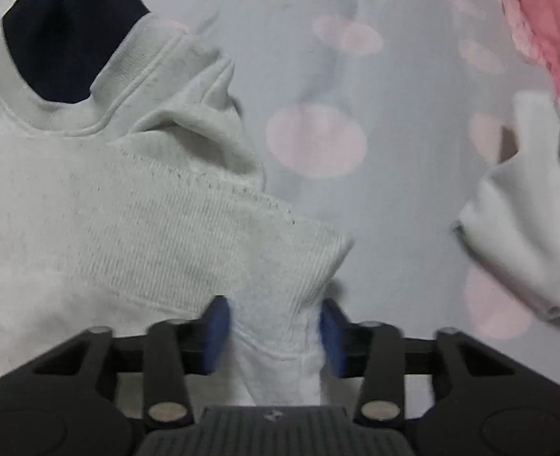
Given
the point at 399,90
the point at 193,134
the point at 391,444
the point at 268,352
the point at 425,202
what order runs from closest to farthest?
the point at 391,444 → the point at 268,352 → the point at 193,134 → the point at 425,202 → the point at 399,90

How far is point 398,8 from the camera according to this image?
13.37 inches

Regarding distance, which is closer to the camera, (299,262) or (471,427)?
(471,427)

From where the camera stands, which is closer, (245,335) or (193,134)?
(245,335)

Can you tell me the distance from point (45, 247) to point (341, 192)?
16.5 cm

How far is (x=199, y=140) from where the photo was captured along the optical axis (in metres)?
0.171

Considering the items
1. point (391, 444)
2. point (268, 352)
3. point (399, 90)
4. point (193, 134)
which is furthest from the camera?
point (399, 90)

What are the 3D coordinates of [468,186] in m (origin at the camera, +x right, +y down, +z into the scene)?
(0.138, -0.029, 0.235)

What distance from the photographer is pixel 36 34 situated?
184mm

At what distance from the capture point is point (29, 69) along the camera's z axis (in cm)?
18.6

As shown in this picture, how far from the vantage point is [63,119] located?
0.638 ft

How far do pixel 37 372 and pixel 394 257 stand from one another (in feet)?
0.606

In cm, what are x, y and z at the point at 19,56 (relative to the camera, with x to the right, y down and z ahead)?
(-18.5, -11.9, 18.1)

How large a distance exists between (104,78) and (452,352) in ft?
0.722

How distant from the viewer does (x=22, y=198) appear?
0.449 ft

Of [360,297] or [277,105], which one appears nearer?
[360,297]

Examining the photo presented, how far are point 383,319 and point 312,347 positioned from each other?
70 millimetres

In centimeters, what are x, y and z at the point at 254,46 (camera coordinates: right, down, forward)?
(-2.1, -14.7, 26.4)

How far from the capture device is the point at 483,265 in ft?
0.686

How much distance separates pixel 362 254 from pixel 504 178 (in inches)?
4.72

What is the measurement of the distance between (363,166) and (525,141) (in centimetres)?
12.4

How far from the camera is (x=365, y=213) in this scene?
211 millimetres

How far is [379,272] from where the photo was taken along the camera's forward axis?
0.641 ft
